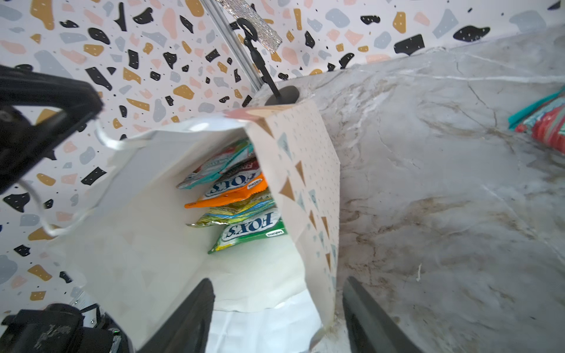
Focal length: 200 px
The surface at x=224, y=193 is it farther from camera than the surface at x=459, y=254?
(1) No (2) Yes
(2)
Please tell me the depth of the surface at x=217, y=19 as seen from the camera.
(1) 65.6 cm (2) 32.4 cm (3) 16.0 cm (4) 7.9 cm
(1)
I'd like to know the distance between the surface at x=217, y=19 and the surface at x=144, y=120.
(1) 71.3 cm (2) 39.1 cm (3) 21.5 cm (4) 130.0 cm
(2)
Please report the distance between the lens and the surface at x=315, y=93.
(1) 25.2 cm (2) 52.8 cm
(2)
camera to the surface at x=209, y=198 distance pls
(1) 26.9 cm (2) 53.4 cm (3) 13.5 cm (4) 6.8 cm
(1)
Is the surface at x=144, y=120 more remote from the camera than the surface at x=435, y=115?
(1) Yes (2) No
(1)
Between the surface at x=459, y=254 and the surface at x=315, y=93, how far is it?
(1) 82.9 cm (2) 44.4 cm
(2)
